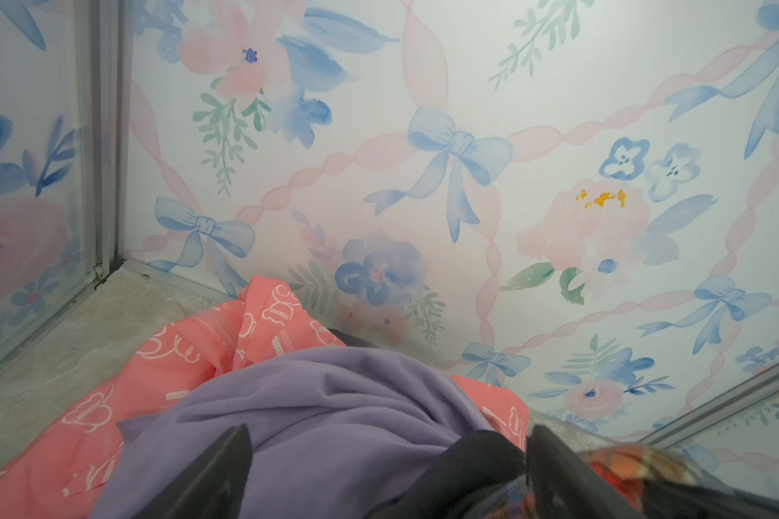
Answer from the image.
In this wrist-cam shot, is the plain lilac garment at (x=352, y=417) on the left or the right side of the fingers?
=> Left.
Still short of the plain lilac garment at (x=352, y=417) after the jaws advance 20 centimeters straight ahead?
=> No.
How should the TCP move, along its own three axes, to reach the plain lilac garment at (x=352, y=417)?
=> Left: 2.2 centimeters; down: 10.0 centimeters; forward: 8.9 centimeters.
